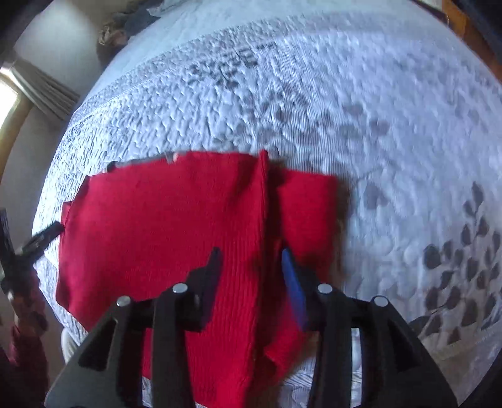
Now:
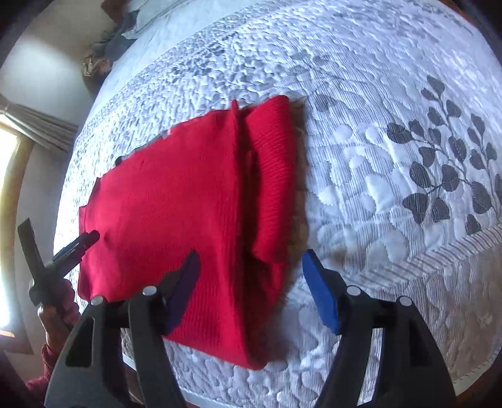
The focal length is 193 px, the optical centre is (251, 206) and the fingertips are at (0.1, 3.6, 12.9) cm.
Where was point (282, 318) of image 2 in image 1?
[278, 392]
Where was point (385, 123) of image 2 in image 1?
[425, 243]
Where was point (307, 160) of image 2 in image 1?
[340, 267]
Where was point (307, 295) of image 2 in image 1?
[304, 382]
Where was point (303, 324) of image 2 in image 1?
[295, 398]
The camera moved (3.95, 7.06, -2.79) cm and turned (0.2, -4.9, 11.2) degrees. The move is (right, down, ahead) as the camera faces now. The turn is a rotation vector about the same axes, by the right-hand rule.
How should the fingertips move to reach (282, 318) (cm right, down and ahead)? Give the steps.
In image 1: (278, 392)
Lens distortion: too large to triangulate
Depth ≈ 13.2 cm
Right of the camera ≈ 2.4 cm
Down from the camera ≈ 8.8 cm
From the fingertips = (right, down, depth) - fingertips = (2.4, 8.8, 13.2) - (0.1, 3.6, 12.9) = (2.3, 5.2, 0.3) cm
Between the fingers? no
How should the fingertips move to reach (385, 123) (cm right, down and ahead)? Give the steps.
In image 1: (425, 243)
Lens distortion: too large to triangulate
Depth ≈ 12.1 cm
Right of the camera ≈ 11.2 cm
Down from the camera ≈ -6.9 cm
From the fingertips = (right, down, depth) - fingertips = (11.2, -6.9, 12.1) - (0.1, 3.6, 12.9) = (11.1, -10.5, -0.8) cm
Between the fingers? no
